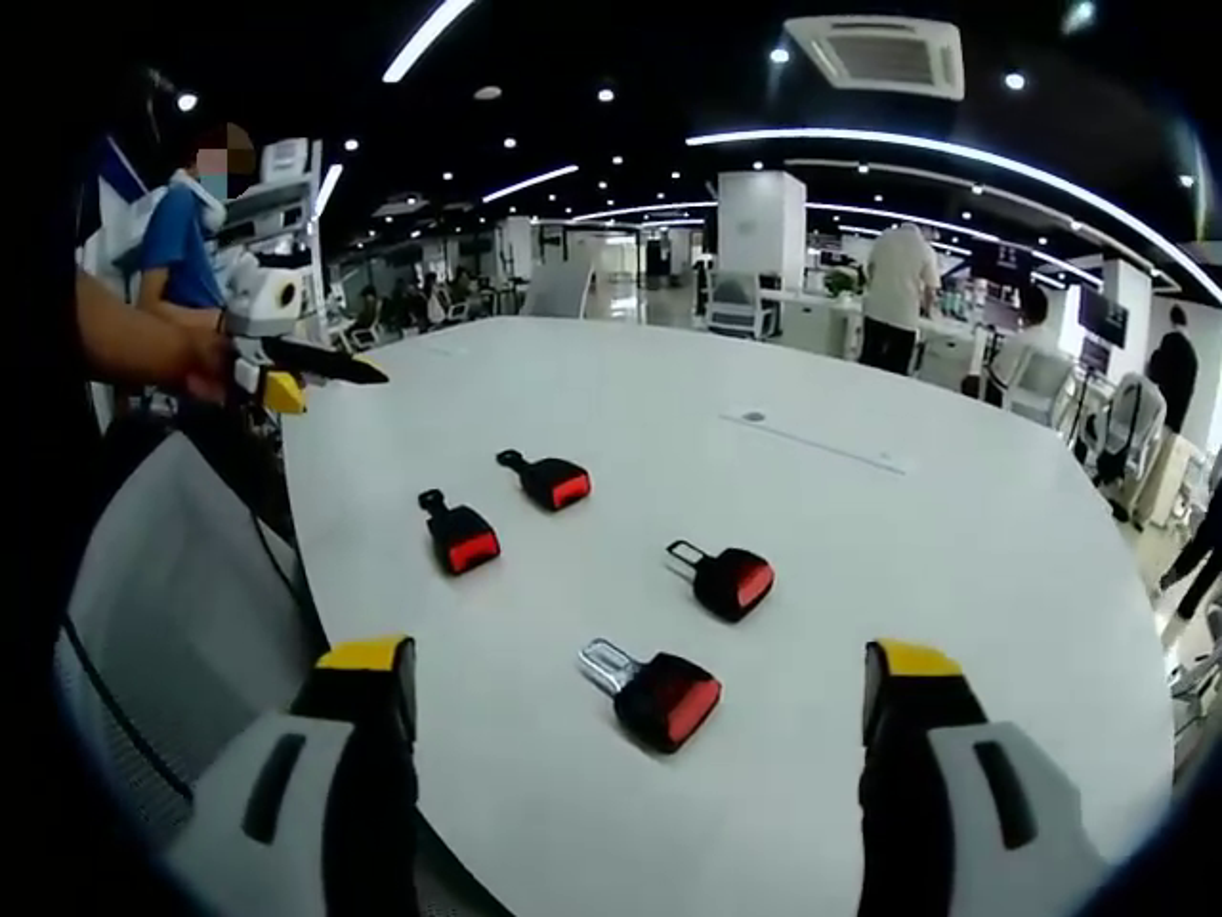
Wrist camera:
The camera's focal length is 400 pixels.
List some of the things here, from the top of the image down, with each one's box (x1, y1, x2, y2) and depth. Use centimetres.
- white pillar: [718, 172, 806, 290]; 434.6 cm
- white pillar: [493, 216, 533, 285]; 602.7 cm
- white pillar: [668, 227, 691, 279]; 559.9 cm
- wall-mounted monitor: [384, 245, 424, 267]; 555.6 cm
- gray mesh chair: [521, 250, 594, 319]; 169.6 cm
- green potted plant: [825, 269, 863, 298]; 288.1 cm
- gray mesh chair: [706, 271, 766, 340]; 291.9 cm
- black red seatbelt buckle: [496, 449, 592, 512]; 38.7 cm
- black red seatbelt buckle: [418, 489, 500, 575]; 31.0 cm
- black red seatbelt buckle: [666, 541, 775, 623]; 26.7 cm
- black red seatbelt buckle: [580, 638, 722, 755]; 18.9 cm

